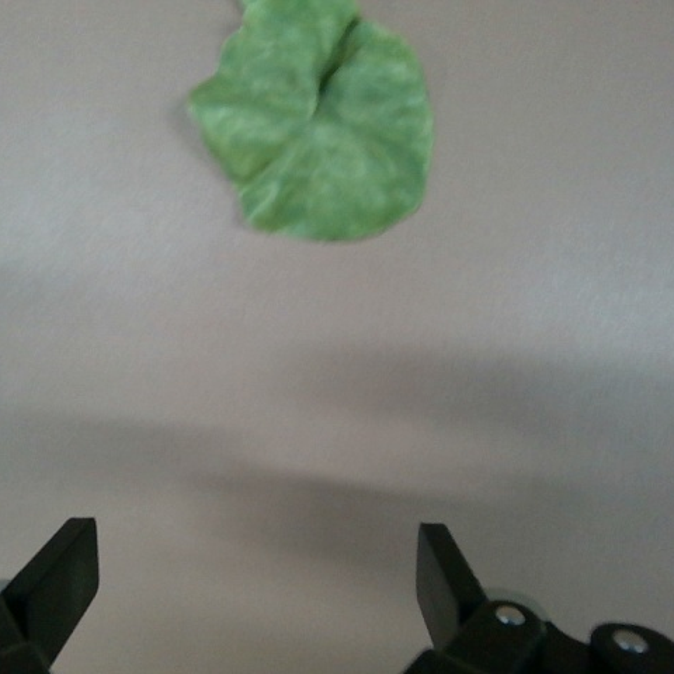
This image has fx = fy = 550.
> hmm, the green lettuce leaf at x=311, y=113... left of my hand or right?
right
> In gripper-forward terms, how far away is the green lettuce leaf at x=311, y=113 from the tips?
3.4 in
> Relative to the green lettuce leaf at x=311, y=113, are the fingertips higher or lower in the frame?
lower
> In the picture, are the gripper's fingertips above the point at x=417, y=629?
yes
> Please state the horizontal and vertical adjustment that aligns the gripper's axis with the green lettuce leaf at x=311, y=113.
right by 0.7 in, up by 6.1 in
